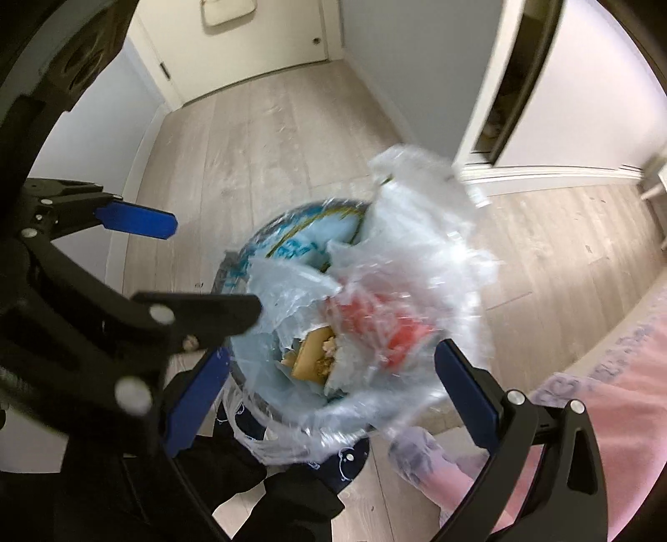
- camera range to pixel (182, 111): 963 mm
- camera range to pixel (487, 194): 595 mm
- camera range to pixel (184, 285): 637 mm
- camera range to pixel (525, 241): 546 mm
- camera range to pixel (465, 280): 198 mm
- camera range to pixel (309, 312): 273 mm
